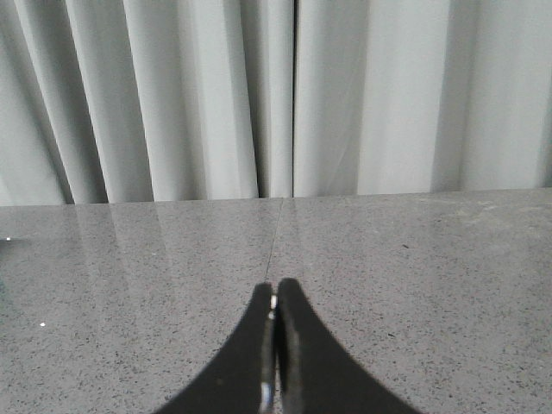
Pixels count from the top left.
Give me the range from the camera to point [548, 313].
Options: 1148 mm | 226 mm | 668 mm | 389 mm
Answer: 389 mm
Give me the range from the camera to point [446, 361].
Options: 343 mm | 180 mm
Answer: 343 mm
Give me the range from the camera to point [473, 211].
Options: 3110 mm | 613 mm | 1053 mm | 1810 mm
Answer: 613 mm
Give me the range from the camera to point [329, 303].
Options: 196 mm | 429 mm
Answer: 429 mm
